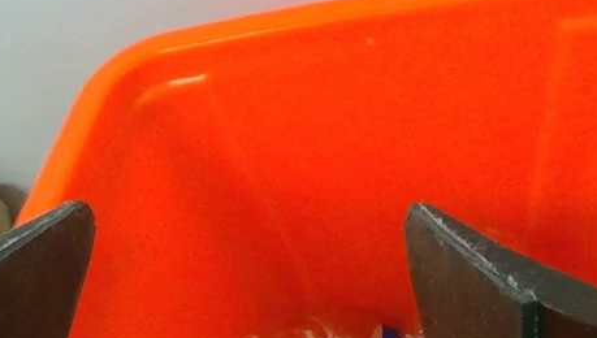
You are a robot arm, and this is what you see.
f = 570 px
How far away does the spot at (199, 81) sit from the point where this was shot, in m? around 0.306m
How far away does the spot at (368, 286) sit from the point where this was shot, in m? around 0.438m
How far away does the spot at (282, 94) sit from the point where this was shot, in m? around 0.313m
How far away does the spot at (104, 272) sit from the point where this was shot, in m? around 0.259m
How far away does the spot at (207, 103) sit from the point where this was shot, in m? around 0.315m
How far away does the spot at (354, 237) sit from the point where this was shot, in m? around 0.402m
